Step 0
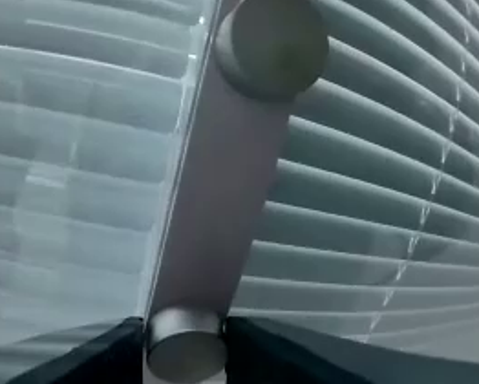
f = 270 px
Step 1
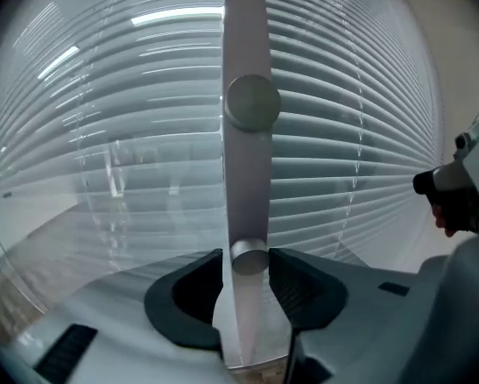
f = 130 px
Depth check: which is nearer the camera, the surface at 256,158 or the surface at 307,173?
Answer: the surface at 256,158
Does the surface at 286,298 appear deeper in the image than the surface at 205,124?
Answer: no
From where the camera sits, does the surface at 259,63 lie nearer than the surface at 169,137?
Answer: yes
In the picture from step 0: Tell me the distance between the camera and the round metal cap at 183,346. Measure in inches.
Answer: 3.6 in
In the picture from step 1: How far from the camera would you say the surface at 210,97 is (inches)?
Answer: 3.7 in
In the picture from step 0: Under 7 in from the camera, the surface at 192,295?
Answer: yes
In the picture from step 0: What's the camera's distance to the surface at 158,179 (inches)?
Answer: 5.2 in
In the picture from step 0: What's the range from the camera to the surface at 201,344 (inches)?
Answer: 3.7 in
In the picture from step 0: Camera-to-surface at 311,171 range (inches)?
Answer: 5.8 in
